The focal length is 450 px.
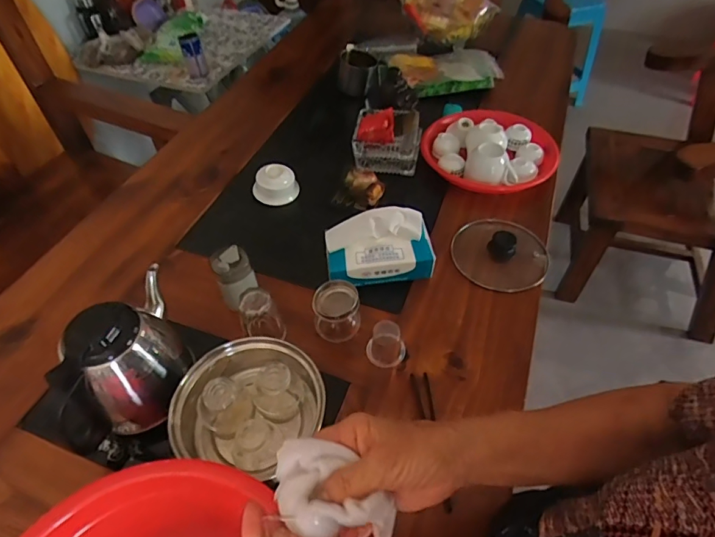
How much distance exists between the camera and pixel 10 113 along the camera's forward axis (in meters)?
1.417

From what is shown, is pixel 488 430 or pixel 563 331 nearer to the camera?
pixel 488 430

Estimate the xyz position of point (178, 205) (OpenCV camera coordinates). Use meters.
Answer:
(-0.331, -0.116, 0.836)

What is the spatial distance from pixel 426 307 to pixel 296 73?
84.9 cm

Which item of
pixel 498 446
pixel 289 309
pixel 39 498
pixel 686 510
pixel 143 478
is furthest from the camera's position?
pixel 289 309

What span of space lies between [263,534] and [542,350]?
133.7cm

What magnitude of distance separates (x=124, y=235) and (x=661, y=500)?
811 mm

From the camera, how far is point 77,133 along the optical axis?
136.1 cm

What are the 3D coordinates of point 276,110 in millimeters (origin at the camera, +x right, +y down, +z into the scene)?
(-192, -375, 1068)

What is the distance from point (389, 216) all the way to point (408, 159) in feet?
0.746

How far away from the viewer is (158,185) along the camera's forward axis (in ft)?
2.936

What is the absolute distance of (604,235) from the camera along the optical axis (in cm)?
132.6

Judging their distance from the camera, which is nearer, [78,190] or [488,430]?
[488,430]

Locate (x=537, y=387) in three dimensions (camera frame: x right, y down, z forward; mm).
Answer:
(590, 387, 1472)

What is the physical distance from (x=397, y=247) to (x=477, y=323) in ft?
0.517

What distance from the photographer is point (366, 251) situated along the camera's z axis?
659 millimetres

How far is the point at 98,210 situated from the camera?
868 mm

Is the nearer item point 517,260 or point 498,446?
point 498,446

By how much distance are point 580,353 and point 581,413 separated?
1263mm

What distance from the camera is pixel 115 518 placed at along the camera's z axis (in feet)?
1.444

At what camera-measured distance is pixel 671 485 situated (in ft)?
0.773

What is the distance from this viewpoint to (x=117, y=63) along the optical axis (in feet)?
4.895

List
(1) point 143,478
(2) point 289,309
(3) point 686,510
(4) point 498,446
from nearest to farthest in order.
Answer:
(3) point 686,510
(4) point 498,446
(1) point 143,478
(2) point 289,309
